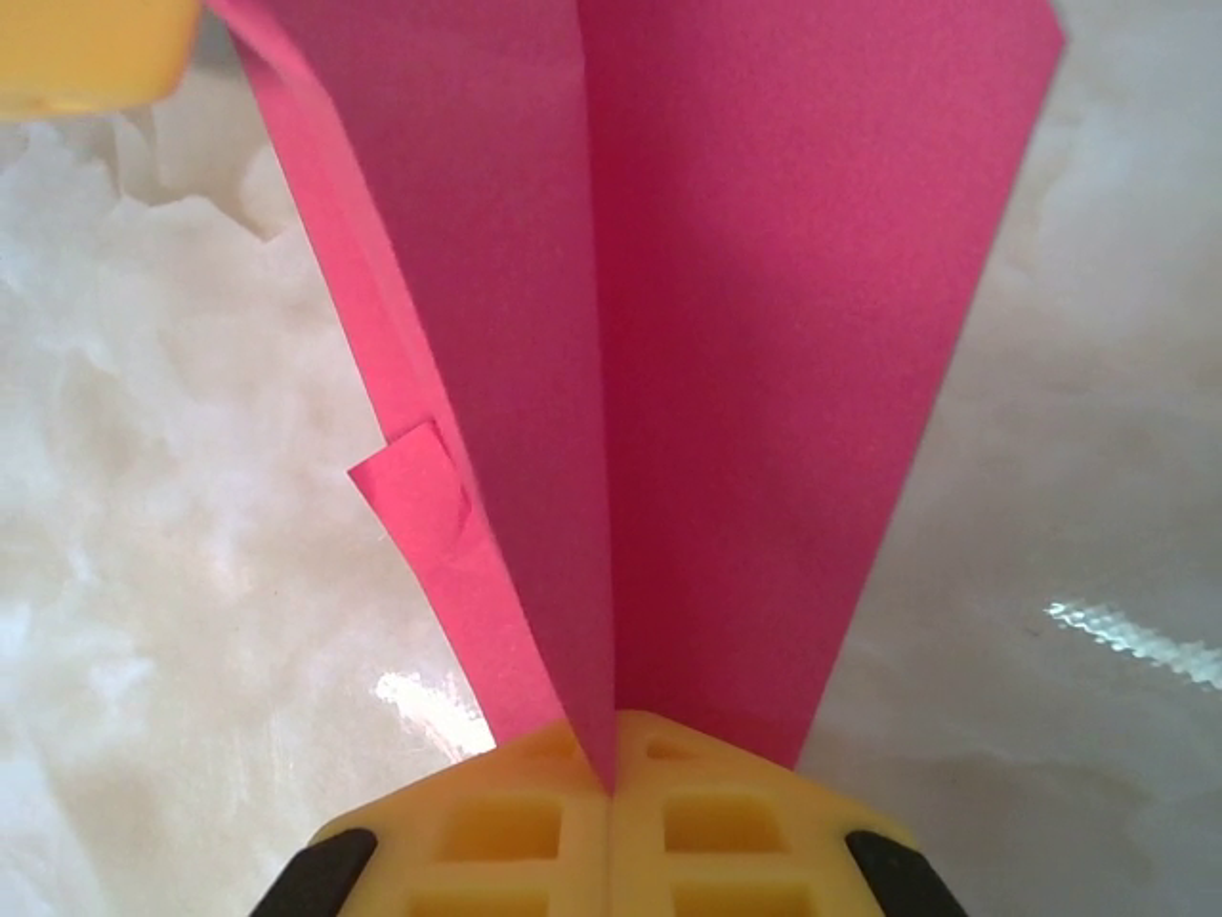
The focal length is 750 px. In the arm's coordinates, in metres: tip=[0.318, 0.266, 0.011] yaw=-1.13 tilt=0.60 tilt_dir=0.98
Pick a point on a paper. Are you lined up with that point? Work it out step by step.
Paper: pixel (799, 167)
Going straight down, the gripper lands at: (624, 743)
Error right in the picture ≈ 0.023 m
Error up in the picture ≈ 0.071 m
Picture right, in the arm's axes = (cos(yaw), sin(yaw)) = (cos(-1.13), sin(-1.13)) = (0.427, -0.904)
Picture up, in the arm's axes = (-sin(yaw), cos(yaw)) = (0.904, 0.427)
Move = error right · picture right + error up · picture up = 0.023 · (0.427, -0.904) + 0.071 · (0.904, 0.427) = (0.074, 0.010) m
Target = tip + move = (0.318, 0.266) + (0.074, 0.010) = (0.392, 0.276) m
Length of the move = √(0.074² + 0.010²) = 0.075 m
Lined up (within 0.02 m)? 0.075 ≥ 0.02, so no
